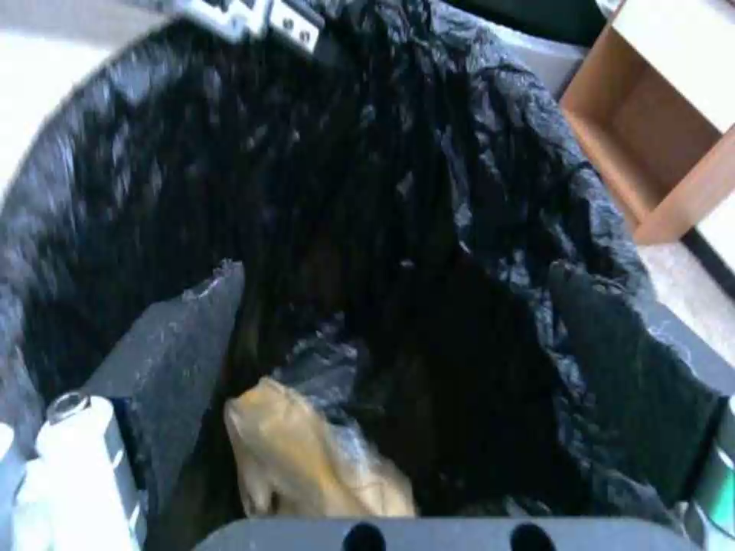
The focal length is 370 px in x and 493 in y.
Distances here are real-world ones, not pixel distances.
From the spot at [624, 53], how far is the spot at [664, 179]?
Roughly 32.4 cm

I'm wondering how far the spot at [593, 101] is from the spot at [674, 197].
Roughly 34.6 cm

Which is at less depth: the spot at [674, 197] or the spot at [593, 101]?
The spot at [674, 197]

